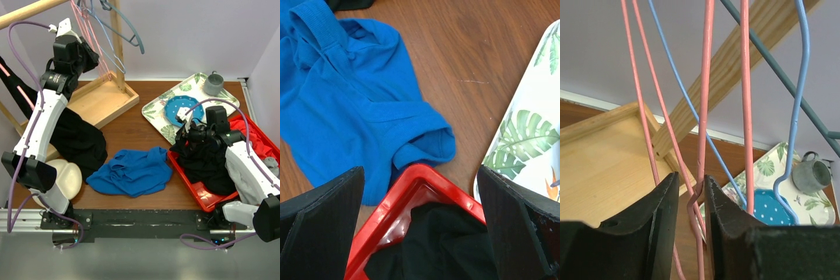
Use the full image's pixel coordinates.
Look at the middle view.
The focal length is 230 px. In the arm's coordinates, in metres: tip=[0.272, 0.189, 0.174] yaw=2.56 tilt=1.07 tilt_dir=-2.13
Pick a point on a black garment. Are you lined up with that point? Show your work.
Black garment: pixel (435, 233)
Where the gripper would land, going straight down: (425, 177)
Gap right in the picture ~ 0.009 m
Gap up in the picture ~ -0.060 m
Picture right, in the arm's axes = (cos(yaw), sin(yaw)) = (cos(2.56), sin(2.56)) = (-0.836, 0.549)
Picture up, in the arm's axes = (-sin(yaw), cos(yaw)) = (-0.549, -0.836)
Move = gap right * picture right + gap up * picture up = 0.009 * (-0.836, 0.549) + (-0.060) * (-0.549, -0.836) = (0.025, 0.055) m
Goal = tip + move = (0.272, 0.189) + (0.025, 0.055) = (0.297, 0.244) m
Length of the move = sqrt(0.025**2 + 0.055**2) = 0.060 m
Lined up (within 0.02 m)? 0.060 >= 0.02, so no
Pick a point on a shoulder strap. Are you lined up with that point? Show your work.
Shoulder strap: pixel (318, 26)
Where the gripper would land, going straight down: (425, 177)
Gap right in the picture ~ -0.130 m
Gap up in the picture ~ 0.183 m
Picture right, in the arm's axes = (cos(yaw), sin(yaw)) = (cos(2.56), sin(2.56)) = (-0.836, 0.549)
Picture up, in the arm's axes = (-sin(yaw), cos(yaw)) = (-0.549, -0.836)
Move = gap right * picture right + gap up * picture up = -0.130 * (-0.836, 0.549) + 0.183 * (-0.549, -0.836) = (0.008, -0.224) m
Goal = tip + move = (0.272, 0.189) + (0.008, -0.224) = (0.280, -0.035) m
Length of the move = sqrt(0.008**2 + (-0.224)**2) = 0.224 m
Lined up (within 0.02 m)? 0.224 >= 0.02, so no
